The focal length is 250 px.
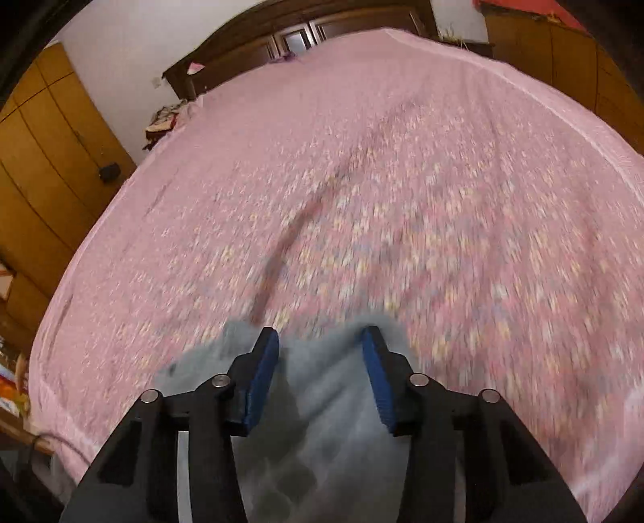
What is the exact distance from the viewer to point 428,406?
61 mm

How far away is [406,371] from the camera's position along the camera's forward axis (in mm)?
81

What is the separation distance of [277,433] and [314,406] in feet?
0.078

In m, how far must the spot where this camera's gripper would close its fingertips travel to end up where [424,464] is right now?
0.092

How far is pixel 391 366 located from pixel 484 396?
0.037 m

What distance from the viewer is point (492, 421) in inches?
1.95

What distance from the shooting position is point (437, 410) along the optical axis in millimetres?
59

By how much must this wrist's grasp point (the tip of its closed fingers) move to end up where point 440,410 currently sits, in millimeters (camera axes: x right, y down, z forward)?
(33, 6, -70)

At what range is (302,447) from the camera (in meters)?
0.096

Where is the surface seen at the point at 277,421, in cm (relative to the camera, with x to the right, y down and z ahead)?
(-2.3, 7.6, 10.3)

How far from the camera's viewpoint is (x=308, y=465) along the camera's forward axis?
0.089 metres

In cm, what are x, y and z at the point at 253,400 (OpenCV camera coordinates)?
(-2.3, 4.5, 7.1)

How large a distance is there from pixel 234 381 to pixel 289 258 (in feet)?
0.371

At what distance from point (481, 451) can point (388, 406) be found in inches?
1.40

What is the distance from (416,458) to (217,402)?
58 millimetres

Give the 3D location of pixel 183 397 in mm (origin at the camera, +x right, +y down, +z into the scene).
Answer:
(-46, 44, 64)

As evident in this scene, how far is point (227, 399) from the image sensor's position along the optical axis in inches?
2.65

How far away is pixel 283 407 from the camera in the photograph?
0.352 feet

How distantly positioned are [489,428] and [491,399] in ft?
0.042

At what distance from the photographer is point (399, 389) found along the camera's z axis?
7.3 cm

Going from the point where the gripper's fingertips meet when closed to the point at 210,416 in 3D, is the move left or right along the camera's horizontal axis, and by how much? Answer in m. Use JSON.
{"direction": "left", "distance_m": 0.034}
